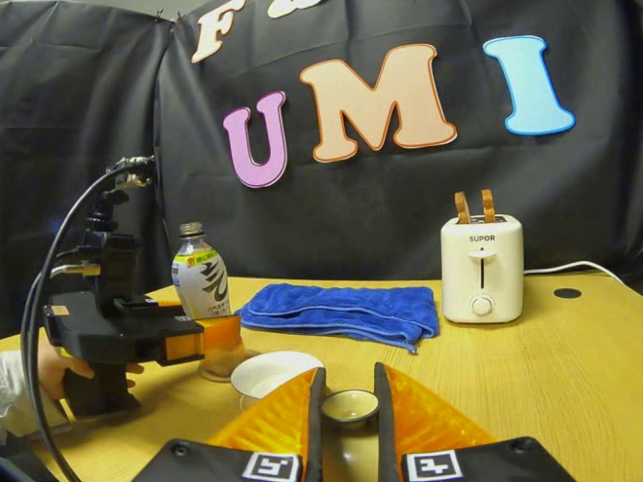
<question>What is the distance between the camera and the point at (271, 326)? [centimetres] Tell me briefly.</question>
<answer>In this image, the depth of the point at (271, 326) is roughly 49.9cm.</answer>
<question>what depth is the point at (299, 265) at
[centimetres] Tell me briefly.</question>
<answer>The z-distance from the camera to the point at (299, 265) is 92.8cm.</answer>
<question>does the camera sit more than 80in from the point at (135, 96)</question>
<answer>No.</answer>
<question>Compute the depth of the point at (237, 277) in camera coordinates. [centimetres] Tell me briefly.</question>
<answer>Relative to the camera, the point at (237, 277) sits at a depth of 104.2cm.</answer>
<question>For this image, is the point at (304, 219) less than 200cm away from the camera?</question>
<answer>Yes.</answer>
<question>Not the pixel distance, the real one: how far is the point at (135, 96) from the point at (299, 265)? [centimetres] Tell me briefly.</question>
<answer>Measured in 3D, the distance from the point at (135, 96) to the point at (299, 265) is 115.5cm.</answer>
